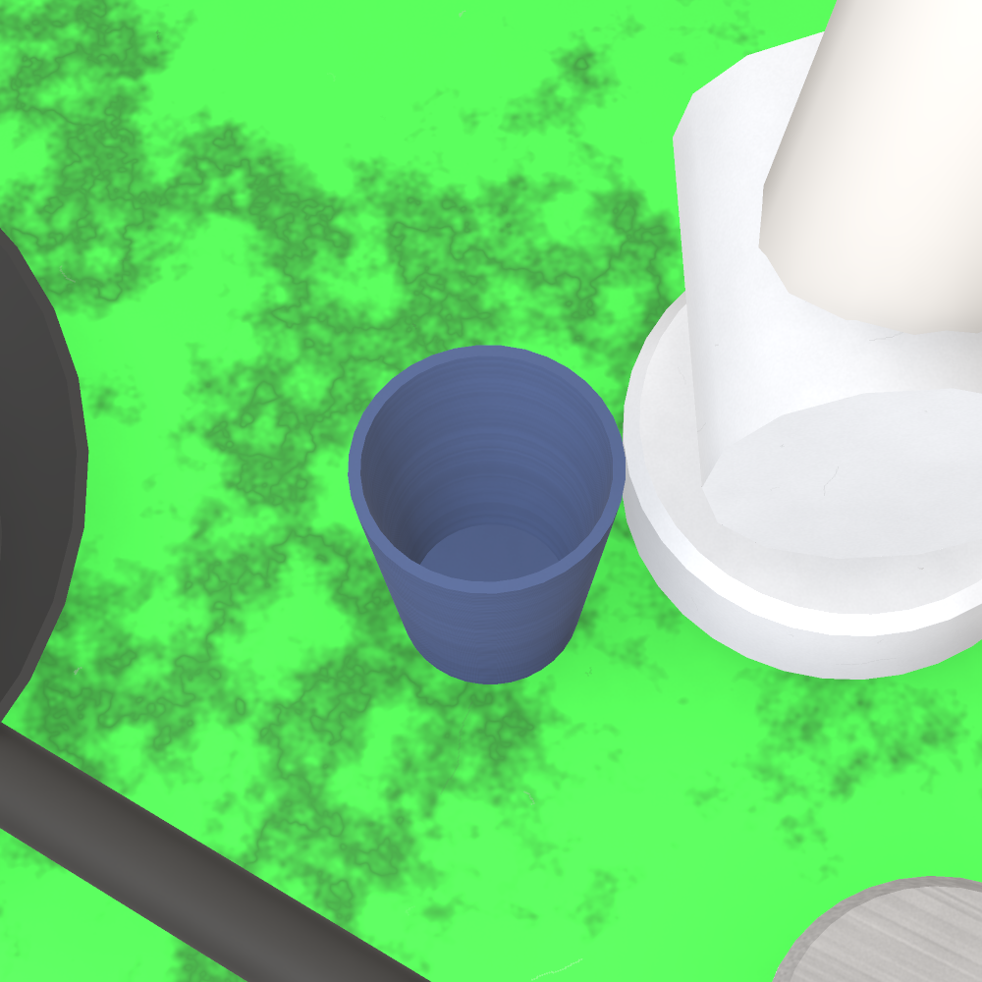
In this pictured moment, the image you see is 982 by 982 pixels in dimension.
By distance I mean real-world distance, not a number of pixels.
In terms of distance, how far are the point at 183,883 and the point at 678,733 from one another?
0.143 m

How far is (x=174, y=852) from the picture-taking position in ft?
2.641

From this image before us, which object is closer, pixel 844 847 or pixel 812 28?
pixel 844 847

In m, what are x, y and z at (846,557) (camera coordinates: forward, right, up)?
(0.835, 0.085, -0.016)

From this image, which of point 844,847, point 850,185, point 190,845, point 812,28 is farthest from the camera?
point 812,28

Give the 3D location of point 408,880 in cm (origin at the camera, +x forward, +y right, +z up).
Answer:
(86.0, -2.0, -9.6)

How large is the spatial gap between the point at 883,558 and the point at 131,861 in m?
0.199

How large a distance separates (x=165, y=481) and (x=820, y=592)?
176 millimetres

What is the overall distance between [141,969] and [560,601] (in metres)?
0.137

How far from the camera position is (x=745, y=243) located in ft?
2.599

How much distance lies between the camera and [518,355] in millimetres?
837

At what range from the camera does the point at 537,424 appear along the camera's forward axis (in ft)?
2.807

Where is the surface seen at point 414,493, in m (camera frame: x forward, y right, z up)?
(0.870, -0.019, -0.001)

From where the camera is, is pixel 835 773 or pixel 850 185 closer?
pixel 850 185

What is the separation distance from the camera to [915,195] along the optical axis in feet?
2.365

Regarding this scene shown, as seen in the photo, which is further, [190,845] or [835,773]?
[835,773]

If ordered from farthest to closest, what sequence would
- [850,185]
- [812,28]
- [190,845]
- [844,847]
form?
1. [812,28]
2. [844,847]
3. [190,845]
4. [850,185]

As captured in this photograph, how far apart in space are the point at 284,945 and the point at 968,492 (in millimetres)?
188

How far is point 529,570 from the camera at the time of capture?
2.926ft

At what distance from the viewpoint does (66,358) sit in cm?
87.4

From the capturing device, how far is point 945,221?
0.725 m

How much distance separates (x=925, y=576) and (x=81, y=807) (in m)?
0.213

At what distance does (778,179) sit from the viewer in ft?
2.535
